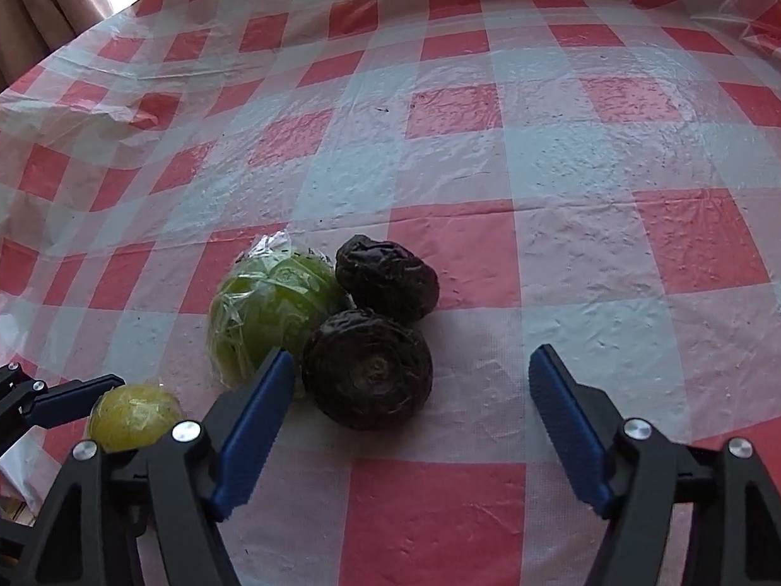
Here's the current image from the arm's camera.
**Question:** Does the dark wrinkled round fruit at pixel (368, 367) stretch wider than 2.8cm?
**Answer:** yes

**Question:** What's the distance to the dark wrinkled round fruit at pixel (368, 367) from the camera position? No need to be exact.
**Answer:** roughly 11cm

